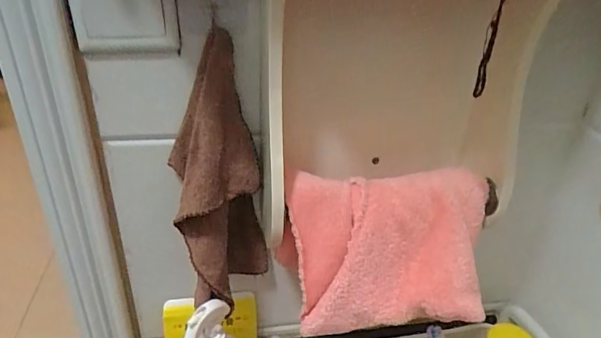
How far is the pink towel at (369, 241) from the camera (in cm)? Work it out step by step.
Opposite edges: (276, 252), (473, 251)
True size ≈ 19.0 cm
Size in pixels = √((473 − 276)² + (252 − 251)²) = 197 px
Focal length ≈ 440 px
Depth = focal length × true size / size in pixels = 440 × 19.0 / 197 = 42.4 cm
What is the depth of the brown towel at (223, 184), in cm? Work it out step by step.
Opposite edges: (207, 34), (232, 306)
True size ≈ 26.8 cm
Size in pixels = √((232 − 207)² + (306 − 34)²) = 273 px
Depth = focal length × true size / size in pixels = 440 × 26.8 / 273 = 43.2 cm
